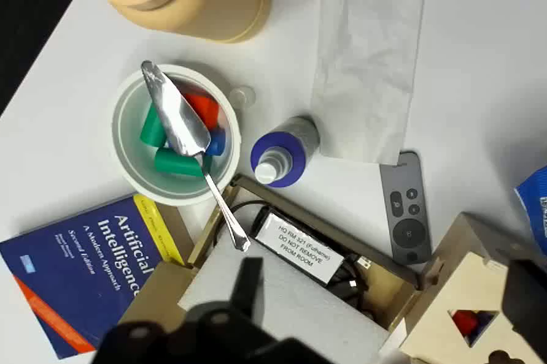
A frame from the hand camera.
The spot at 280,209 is 28mm above the table.
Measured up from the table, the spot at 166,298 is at 92mm.
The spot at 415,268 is 0mm above the table.
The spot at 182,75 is 45mm above the table.
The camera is 528mm above the table.
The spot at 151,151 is 22mm above the table.
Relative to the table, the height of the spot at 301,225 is 25mm.
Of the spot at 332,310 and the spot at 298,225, the spot at 332,310 is higher.
